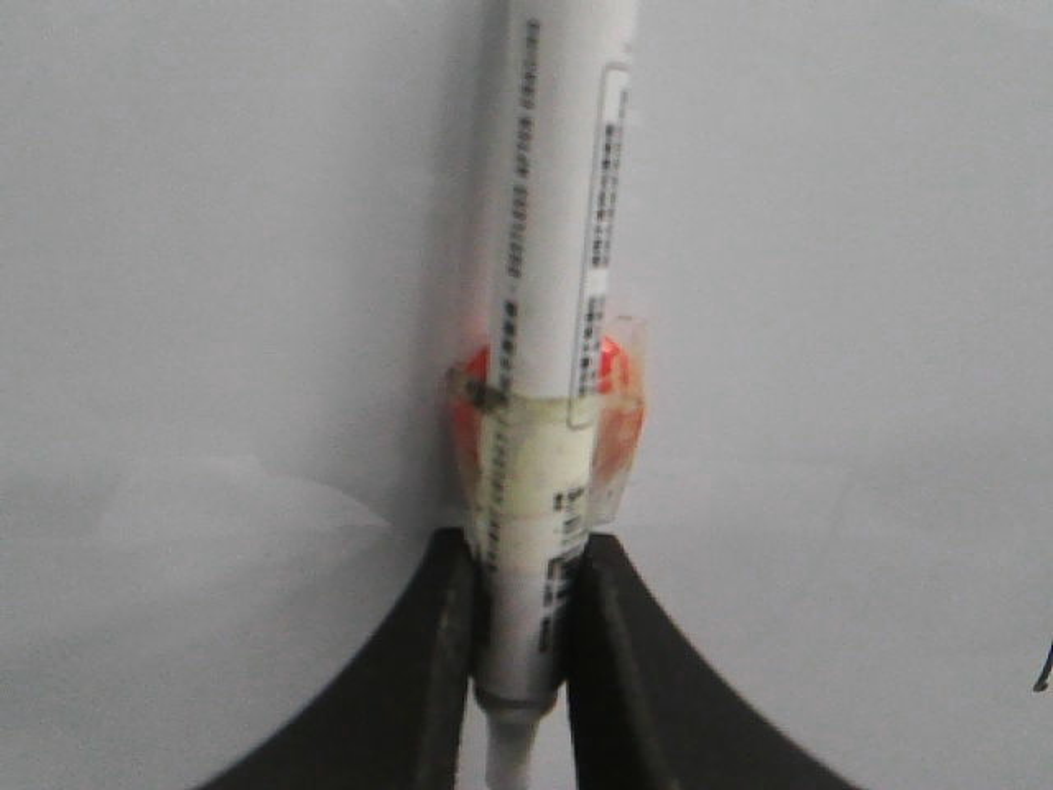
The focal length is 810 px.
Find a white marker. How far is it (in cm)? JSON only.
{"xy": [568, 45], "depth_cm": 9.1}
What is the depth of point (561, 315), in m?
0.100
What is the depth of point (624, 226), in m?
0.120
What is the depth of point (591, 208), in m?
0.097
